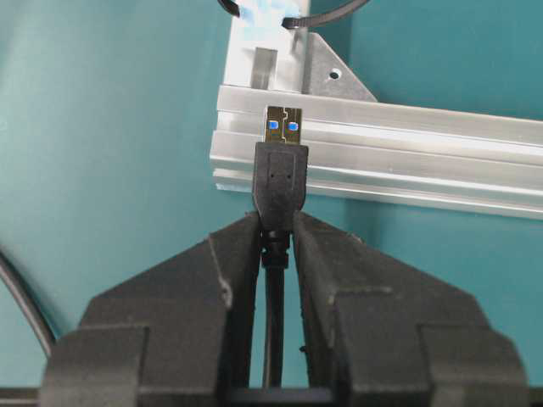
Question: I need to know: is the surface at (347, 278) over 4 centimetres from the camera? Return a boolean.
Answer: true

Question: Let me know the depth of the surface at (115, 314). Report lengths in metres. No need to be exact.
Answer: ~0.08 metres

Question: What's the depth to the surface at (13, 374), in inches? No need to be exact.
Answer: ~8 inches

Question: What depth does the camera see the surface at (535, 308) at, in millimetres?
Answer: ~213 millimetres

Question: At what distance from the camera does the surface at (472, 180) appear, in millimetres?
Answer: ~198 millimetres

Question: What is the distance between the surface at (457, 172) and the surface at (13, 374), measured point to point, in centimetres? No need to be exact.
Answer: ~18 centimetres

